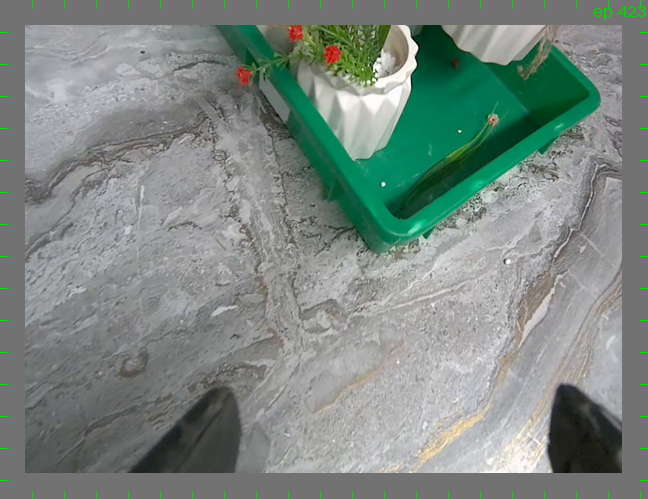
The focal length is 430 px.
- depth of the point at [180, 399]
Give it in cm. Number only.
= 26.7
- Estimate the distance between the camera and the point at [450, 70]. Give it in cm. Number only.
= 39.0
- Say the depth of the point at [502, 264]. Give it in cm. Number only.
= 31.9
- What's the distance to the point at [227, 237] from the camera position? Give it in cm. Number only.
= 30.4
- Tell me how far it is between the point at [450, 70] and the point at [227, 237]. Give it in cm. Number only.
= 25.7
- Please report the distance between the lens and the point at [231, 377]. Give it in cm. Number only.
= 27.3
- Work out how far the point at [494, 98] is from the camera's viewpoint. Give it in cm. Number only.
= 38.3
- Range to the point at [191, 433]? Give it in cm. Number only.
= 9.0
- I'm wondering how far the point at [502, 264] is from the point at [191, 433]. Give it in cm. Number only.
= 28.1
